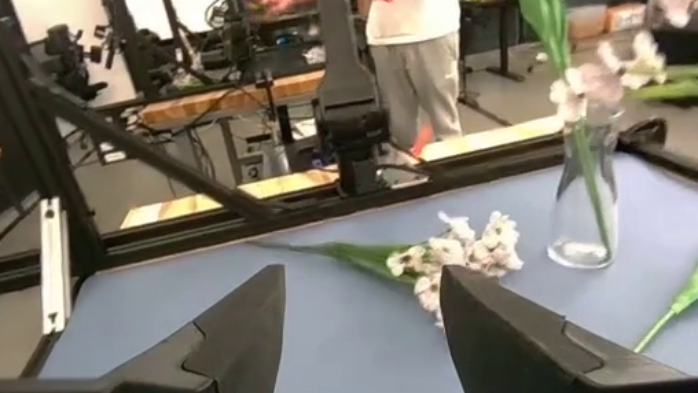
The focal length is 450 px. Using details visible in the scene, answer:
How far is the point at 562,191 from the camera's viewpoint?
41.9 centimetres

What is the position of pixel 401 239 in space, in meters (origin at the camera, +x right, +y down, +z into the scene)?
(0.060, 0.049, 0.510)

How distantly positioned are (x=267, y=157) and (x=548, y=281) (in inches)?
98.01

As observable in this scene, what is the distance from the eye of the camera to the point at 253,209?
1.873ft

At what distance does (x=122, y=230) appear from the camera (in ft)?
1.97

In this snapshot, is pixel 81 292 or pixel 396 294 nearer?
pixel 396 294

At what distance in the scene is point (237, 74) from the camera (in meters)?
1.58

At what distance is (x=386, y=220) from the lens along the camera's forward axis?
0.56 m

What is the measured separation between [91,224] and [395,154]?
1.305 ft

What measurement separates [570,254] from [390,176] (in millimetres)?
250

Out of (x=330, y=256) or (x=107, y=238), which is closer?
(x=330, y=256)

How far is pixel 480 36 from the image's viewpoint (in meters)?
4.56

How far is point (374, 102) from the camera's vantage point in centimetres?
53.6

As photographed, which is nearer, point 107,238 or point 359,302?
point 359,302

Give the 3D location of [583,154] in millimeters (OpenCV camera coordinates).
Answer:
(200, -35, 388)

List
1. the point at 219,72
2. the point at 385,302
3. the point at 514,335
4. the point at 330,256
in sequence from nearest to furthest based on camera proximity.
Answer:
the point at 514,335 → the point at 385,302 → the point at 330,256 → the point at 219,72

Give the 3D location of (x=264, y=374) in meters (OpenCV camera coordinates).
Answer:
(-0.015, 0.032, 0.079)

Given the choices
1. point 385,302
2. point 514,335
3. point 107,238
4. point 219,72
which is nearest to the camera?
point 514,335

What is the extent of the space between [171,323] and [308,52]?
1495mm

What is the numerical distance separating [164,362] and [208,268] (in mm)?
481

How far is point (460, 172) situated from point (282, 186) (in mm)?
271

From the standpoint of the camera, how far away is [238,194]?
22.19 inches

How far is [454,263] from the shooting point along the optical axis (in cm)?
39.9
